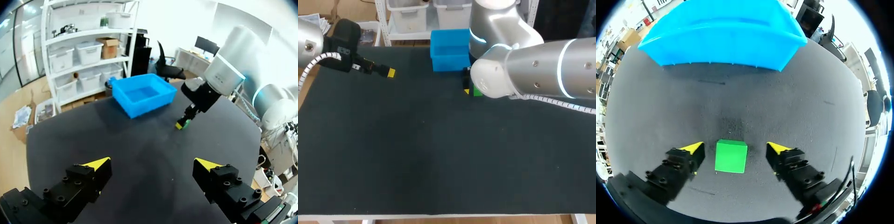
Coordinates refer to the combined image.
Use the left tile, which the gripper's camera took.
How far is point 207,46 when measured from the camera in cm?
251.0

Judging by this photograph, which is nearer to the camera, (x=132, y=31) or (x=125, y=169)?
(x=125, y=169)

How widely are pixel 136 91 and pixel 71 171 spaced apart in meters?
0.49

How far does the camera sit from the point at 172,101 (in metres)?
0.52

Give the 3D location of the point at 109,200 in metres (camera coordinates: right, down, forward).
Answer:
(-0.094, 0.203, 0.190)

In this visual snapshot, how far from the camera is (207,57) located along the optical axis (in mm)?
2350

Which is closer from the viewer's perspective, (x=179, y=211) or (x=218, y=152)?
(x=179, y=211)

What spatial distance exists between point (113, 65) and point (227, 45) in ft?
5.66

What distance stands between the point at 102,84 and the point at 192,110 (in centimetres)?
147.1

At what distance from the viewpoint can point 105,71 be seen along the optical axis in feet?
5.05

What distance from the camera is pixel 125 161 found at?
0.913 feet

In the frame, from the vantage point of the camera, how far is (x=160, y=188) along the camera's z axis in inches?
9.42

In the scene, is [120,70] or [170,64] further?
[170,64]

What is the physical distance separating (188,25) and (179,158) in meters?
3.14

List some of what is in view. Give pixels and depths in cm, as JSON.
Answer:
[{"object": "cube", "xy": [185, 123], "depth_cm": 37.3}, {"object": "box", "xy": [137, 107], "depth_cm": 37.9}]

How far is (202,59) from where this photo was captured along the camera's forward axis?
2.17 meters

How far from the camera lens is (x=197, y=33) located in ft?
8.05

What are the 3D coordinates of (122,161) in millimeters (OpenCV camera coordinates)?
(-72, 132, 276)
